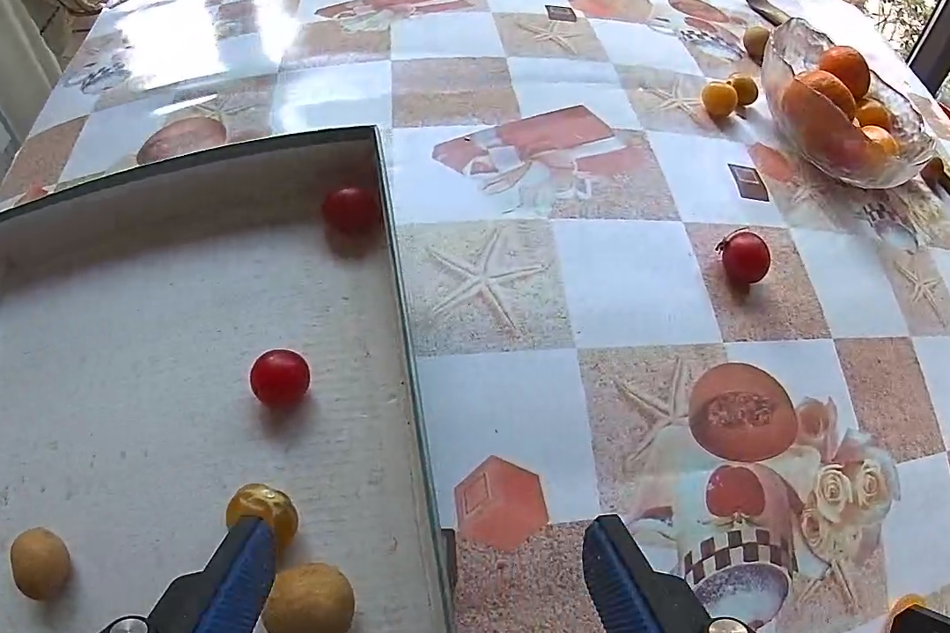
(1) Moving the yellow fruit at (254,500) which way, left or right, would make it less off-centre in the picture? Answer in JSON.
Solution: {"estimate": "right"}
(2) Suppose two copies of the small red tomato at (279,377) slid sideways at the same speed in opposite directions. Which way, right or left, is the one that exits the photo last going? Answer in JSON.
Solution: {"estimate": "right"}
